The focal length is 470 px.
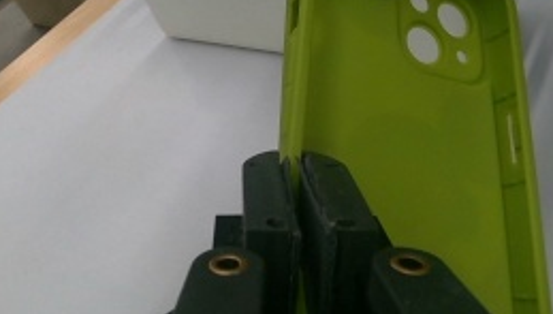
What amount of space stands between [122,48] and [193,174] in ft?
0.614

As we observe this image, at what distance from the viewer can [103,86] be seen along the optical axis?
0.380 meters

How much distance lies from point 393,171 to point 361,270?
0.065 m

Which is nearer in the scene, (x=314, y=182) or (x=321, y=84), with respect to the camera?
(x=314, y=182)

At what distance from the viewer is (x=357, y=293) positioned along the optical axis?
0.078m

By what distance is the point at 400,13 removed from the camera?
0.514 ft

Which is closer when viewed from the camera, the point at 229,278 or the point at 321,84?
the point at 229,278

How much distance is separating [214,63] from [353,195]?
293 millimetres

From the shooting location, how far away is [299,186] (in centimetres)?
9.8

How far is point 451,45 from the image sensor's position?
165 mm

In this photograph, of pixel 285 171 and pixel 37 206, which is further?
pixel 37 206

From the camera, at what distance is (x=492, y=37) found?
0.551ft

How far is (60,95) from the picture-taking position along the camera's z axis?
0.386m

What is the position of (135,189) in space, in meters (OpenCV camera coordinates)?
(-0.090, 0.020, 0.291)

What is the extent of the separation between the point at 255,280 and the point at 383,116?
0.090 meters

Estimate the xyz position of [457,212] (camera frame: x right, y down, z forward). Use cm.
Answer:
(5.3, 1.6, 14.0)

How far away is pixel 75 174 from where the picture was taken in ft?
1.034
